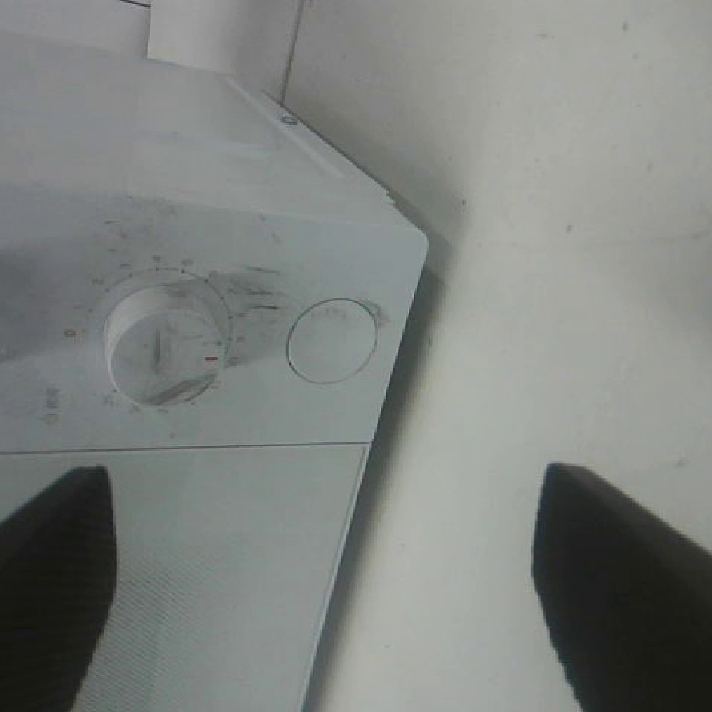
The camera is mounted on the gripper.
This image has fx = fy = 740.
Let's figure out how wide the round button is.
Options: 2 centimetres | 7 centimetres | 3 centimetres
3 centimetres
How much distance separates the camera from the round button?
Options: 52 centimetres | 14 centimetres | 27 centimetres
27 centimetres
